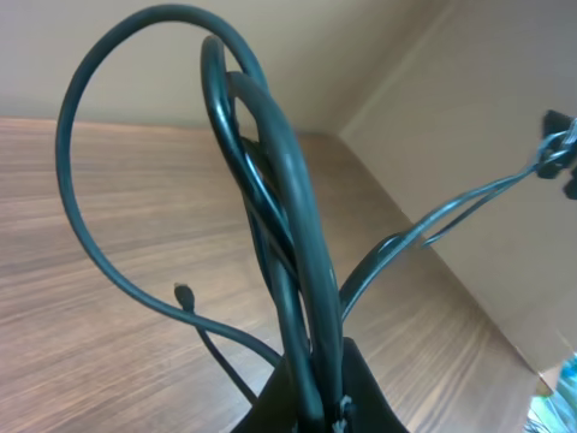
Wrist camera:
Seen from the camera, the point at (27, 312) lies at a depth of 394 mm.
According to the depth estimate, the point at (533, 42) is 796 mm from the camera.
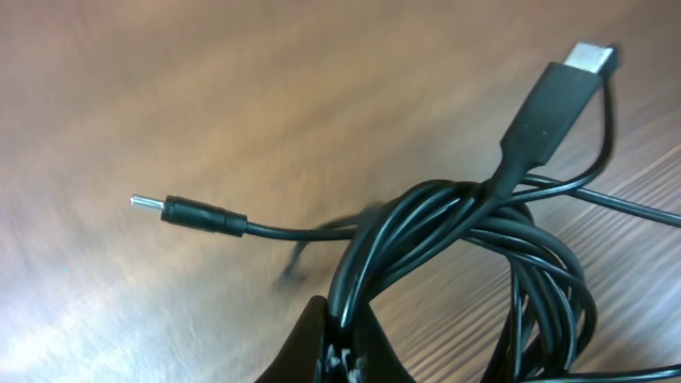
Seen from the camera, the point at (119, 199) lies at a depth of 248 mm.
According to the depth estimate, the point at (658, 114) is 287 mm from the camera.
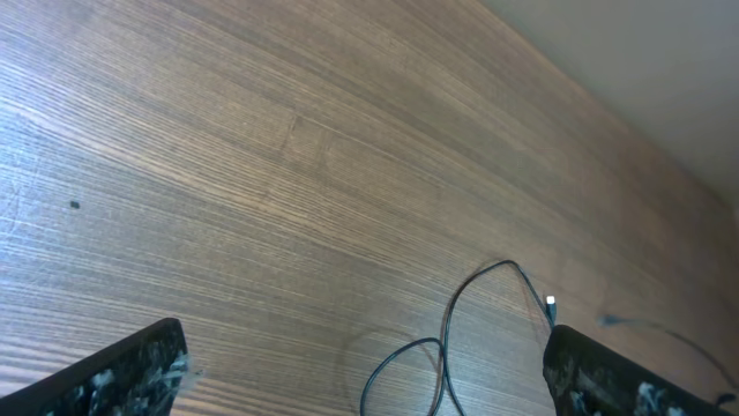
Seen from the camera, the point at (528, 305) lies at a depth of 439 mm.
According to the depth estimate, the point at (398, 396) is 335 mm from the camera.
